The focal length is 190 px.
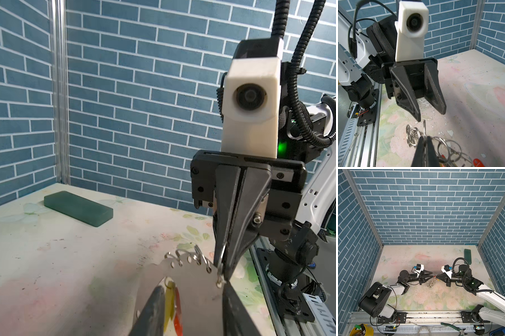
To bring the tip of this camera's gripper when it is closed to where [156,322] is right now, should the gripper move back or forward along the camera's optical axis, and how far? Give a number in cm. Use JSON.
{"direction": "back", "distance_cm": 2.0}

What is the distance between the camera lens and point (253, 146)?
0.465ft

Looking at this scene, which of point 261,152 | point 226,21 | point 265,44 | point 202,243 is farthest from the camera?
point 226,21

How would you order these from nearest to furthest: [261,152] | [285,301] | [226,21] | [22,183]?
1. [261,152]
2. [285,301]
3. [226,21]
4. [22,183]

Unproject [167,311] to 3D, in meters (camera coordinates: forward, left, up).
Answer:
(0.094, 0.000, -0.070)

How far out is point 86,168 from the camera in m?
0.795

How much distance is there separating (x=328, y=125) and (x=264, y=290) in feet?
1.108

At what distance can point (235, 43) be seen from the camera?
0.580 metres

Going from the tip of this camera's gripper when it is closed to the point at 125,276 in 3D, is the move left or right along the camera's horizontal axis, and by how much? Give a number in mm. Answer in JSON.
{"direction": "left", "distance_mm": 94}

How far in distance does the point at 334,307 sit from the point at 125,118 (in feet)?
2.526

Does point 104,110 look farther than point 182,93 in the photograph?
Yes

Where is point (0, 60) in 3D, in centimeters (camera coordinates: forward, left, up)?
(55.6, 41.3, 25.0)

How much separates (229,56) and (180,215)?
0.502 m

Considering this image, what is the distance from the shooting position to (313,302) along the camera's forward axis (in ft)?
1.150

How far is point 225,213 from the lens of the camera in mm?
116

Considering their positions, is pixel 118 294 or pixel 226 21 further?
pixel 226 21

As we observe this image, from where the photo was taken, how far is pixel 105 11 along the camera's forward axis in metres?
0.652

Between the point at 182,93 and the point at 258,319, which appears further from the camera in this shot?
the point at 182,93

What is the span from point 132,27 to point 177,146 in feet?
1.220

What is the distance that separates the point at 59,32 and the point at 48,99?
0.198 meters

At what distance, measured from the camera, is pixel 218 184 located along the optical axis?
0.431 ft

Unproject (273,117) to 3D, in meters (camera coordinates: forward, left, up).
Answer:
(0.118, -0.070, 0.031)

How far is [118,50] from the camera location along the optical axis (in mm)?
669

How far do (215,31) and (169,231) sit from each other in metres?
0.577

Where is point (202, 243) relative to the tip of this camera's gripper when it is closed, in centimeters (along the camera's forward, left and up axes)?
(42.0, -8.7, -14.2)

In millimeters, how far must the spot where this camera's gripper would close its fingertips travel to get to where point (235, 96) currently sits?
105

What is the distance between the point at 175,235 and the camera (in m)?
0.533
